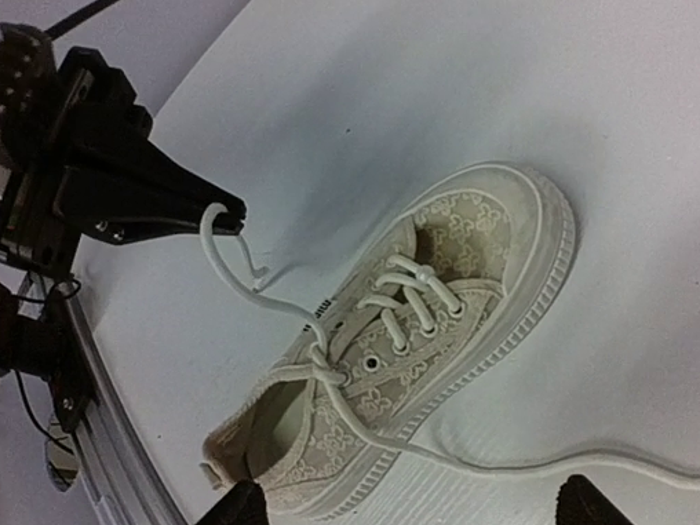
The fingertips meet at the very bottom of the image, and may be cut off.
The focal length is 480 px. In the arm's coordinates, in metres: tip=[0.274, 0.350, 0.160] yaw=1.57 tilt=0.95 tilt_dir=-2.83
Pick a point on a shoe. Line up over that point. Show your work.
Shoe: pixel (460, 276)
Going straight down, the gripper lands at: (538, 475)
Error right in the image: about -0.028 m
Error up in the image: about 0.105 m
Image right, in the arm's axes = (cos(yaw), sin(yaw)) = (cos(1.57), sin(1.57)) = (0.001, 1.000)
Image up, in the arm's axes = (-sin(yaw), cos(yaw)) = (-1.000, 0.001)
Move = error right * image right + error up * image up = -0.028 * (0.001, 1.000) + 0.105 * (-1.000, 0.001) = (-0.105, -0.028) m
Goal = tip + move = (0.274, 0.350) + (-0.105, -0.028) = (0.169, 0.322) m
Length of the move = sqrt((-0.105)^2 + (-0.028)^2) = 0.109 m
Lined up before the move (within 0.02 m)? 0.109 >= 0.02, so no
